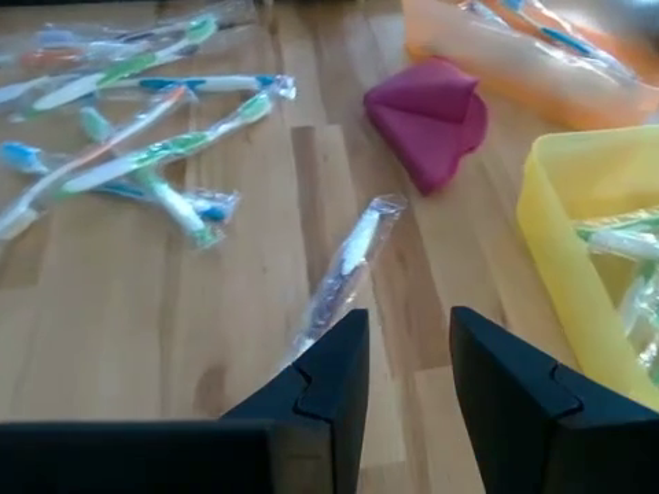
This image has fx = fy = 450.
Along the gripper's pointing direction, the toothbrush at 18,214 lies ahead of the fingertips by 8.2 inches.
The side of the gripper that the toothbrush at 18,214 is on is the left.
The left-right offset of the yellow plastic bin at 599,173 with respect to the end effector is 6.4 inches to the right.
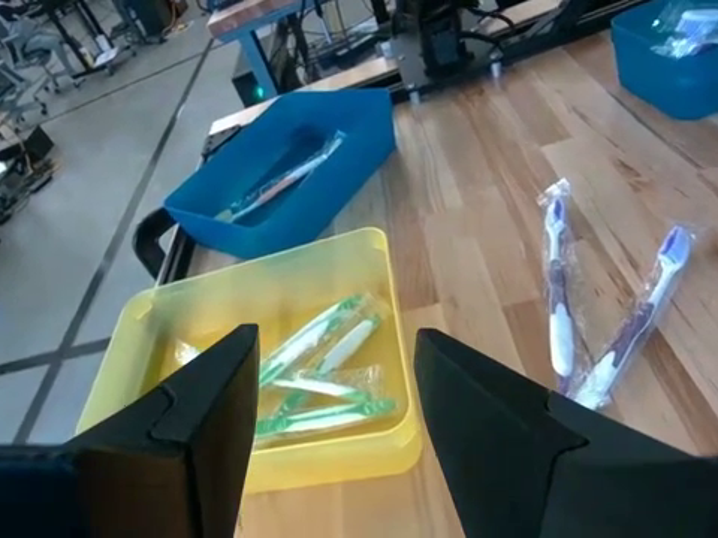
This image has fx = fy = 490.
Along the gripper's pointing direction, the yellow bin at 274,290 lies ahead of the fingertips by 12.8 inches.
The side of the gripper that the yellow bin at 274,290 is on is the left.
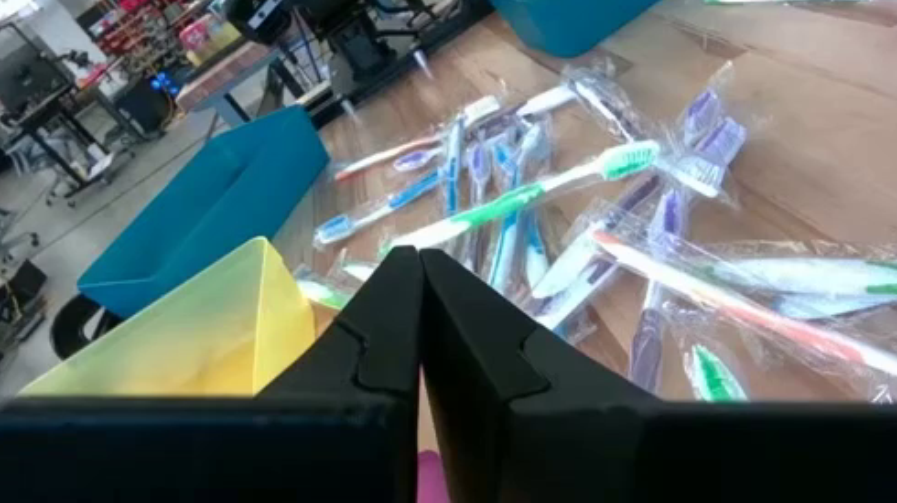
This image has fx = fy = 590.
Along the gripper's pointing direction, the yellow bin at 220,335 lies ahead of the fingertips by 12.1 inches.
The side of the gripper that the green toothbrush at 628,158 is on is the right.
